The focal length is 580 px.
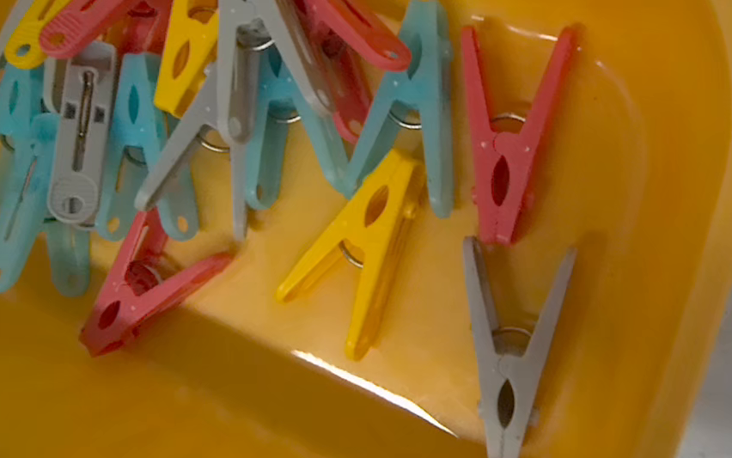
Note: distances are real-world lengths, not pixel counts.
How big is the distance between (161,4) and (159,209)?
0.201 ft

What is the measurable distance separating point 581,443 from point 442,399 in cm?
4.2

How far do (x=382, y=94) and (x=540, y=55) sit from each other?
4.5 centimetres

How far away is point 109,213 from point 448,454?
0.133 metres

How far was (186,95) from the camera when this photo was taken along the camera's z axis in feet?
0.624

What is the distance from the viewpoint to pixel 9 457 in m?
0.168

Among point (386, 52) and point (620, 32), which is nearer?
point (620, 32)

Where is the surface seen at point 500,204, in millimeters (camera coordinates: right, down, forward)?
(37, -6, 152)

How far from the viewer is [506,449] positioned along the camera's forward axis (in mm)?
154

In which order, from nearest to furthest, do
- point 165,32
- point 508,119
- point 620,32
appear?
point 620,32 < point 508,119 < point 165,32

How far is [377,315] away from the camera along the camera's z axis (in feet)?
0.571

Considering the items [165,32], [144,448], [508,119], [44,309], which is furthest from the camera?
[44,309]

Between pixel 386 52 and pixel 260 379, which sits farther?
pixel 260 379

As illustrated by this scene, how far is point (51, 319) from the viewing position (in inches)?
8.75

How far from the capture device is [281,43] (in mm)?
169

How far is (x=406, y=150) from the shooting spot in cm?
16.8

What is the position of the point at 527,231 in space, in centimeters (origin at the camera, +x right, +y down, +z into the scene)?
(4.6, 0.1, 15.6)

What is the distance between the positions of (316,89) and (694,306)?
117mm

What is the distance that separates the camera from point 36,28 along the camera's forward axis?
212 mm

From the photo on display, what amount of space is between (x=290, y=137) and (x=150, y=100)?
1.71 inches

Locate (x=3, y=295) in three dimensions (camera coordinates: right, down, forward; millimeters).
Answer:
(-117, 20, 225)

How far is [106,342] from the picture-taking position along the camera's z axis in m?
0.209

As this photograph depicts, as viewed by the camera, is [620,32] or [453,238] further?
[453,238]
